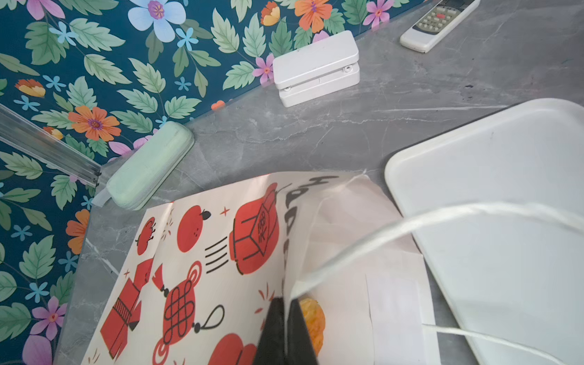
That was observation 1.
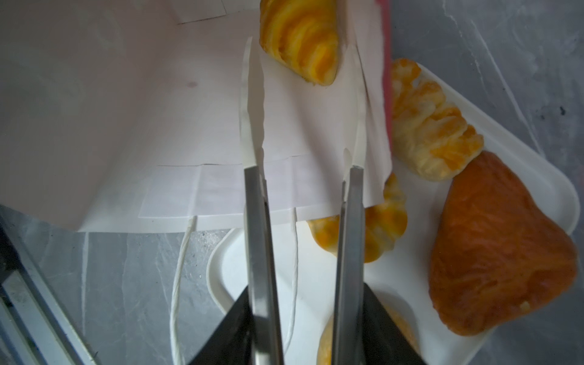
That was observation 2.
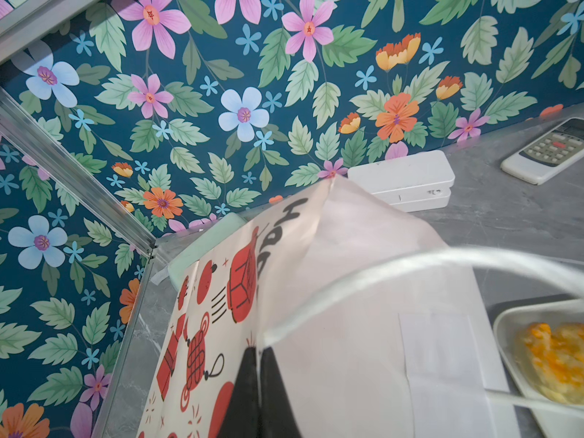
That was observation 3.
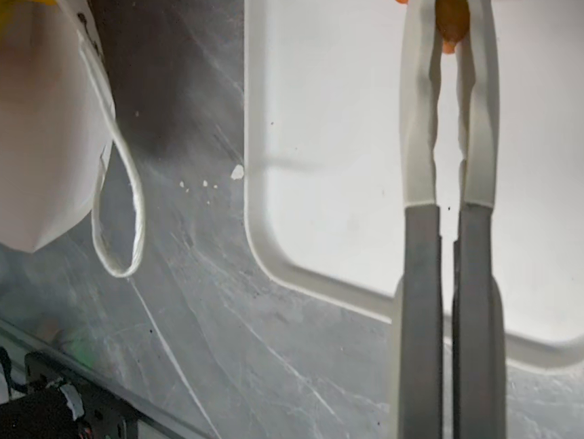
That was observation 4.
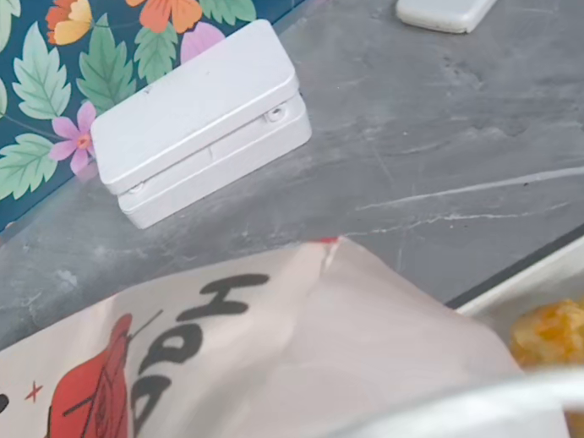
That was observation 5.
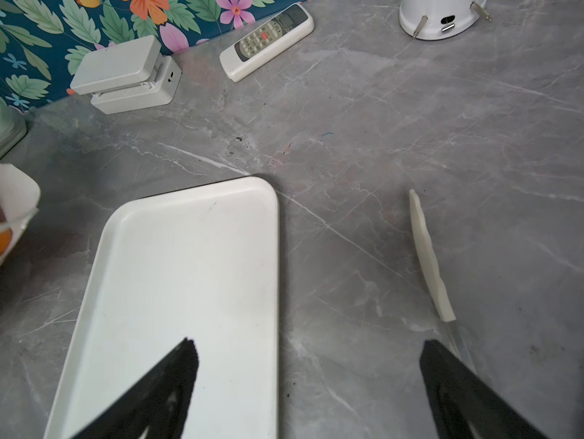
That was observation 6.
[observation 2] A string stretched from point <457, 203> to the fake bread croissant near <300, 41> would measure 186 mm.
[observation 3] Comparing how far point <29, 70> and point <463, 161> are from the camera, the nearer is point <29, 70>.
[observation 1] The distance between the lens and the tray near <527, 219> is 240 mm.
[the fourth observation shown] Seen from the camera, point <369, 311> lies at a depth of 238 mm.
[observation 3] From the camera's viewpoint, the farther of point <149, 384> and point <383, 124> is point <383, 124>.
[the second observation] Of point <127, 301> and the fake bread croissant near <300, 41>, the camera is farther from point <127, 301>.
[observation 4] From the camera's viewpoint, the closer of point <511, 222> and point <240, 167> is point <511, 222>.
